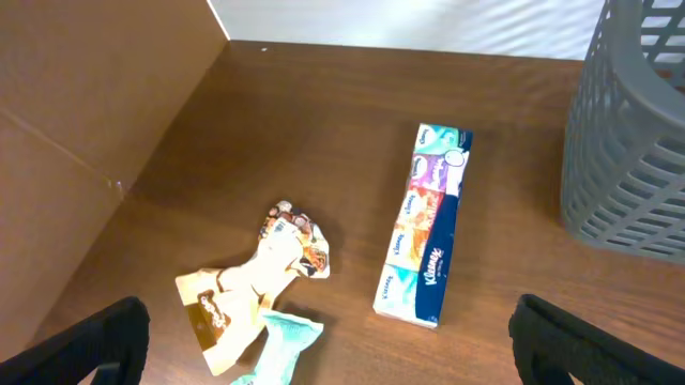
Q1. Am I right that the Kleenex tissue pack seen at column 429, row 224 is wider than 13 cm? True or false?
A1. False

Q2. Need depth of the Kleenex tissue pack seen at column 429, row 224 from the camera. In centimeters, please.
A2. Roughly 42.7 cm

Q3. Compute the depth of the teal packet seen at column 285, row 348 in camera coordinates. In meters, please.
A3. Roughly 0.422 m

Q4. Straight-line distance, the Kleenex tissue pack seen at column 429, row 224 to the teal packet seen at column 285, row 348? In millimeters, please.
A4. Roughly 233 mm

